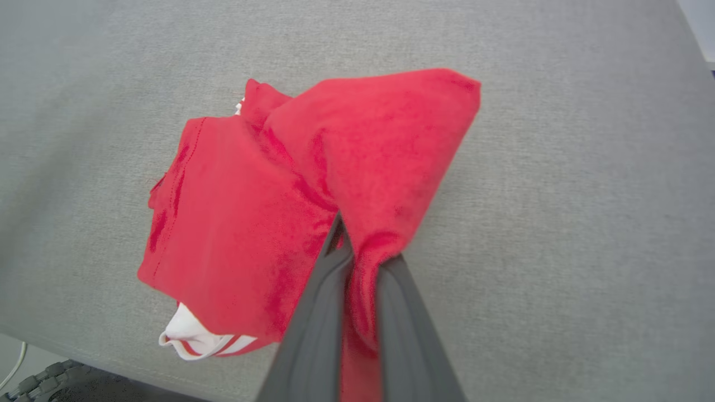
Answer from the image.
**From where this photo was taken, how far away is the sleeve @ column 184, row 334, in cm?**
17.3

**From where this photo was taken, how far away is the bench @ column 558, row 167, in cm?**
20.0

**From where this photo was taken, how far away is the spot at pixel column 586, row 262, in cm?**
17.9

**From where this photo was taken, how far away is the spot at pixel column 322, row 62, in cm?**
25.1

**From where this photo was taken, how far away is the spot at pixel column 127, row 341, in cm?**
20.5

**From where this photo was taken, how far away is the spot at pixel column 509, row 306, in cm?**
17.8

